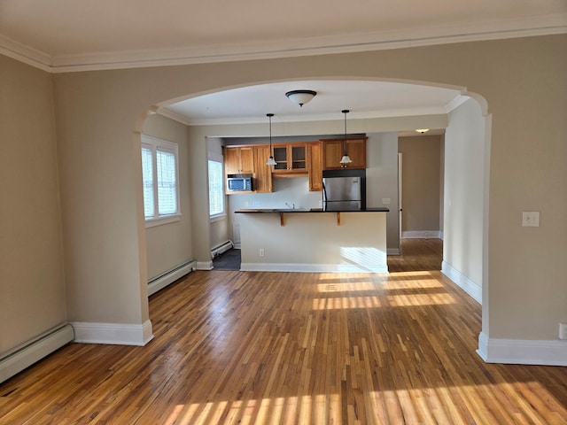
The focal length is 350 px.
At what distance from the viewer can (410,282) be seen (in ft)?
16.8

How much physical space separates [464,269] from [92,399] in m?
4.44

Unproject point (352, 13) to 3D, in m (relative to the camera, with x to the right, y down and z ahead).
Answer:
(0.47, -1.35, 2.37)

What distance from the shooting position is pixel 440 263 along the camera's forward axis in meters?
6.28

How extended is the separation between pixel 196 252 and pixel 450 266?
163 inches

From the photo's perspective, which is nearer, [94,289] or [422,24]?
[422,24]

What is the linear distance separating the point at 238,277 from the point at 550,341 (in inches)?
157

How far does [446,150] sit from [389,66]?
3192 mm

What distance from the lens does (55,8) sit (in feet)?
7.39

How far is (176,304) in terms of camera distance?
4.34 metres

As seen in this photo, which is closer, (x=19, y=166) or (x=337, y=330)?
(x=19, y=166)

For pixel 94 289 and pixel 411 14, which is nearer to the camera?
pixel 411 14

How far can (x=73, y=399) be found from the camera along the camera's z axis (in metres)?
2.40

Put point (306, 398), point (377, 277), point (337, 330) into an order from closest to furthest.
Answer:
point (306, 398) < point (337, 330) < point (377, 277)

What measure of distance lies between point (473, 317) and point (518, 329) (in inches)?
38.5

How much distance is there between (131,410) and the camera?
2.27 meters

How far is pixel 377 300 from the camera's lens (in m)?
4.31

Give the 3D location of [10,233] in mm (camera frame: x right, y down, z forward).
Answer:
(-2138, 163, 2732)

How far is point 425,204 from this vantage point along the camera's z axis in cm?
923

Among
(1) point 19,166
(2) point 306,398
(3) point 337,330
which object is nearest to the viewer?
(2) point 306,398

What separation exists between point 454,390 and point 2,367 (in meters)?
3.27

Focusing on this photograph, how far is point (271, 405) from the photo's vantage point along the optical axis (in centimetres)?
228

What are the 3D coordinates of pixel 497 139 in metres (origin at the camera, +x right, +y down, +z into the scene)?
(1.66, -0.57, 2.70)
